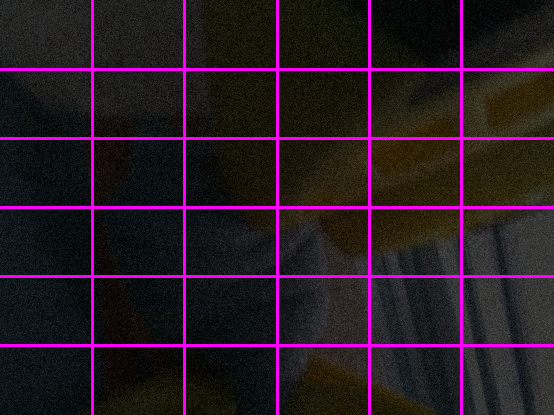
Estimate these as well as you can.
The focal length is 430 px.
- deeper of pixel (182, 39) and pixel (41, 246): Pixel (182, 39).
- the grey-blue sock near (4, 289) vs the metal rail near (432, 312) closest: The grey-blue sock.
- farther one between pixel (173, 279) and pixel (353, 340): Pixel (353, 340).
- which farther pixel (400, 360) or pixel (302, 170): Pixel (400, 360).
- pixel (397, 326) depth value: 0.19 metres.
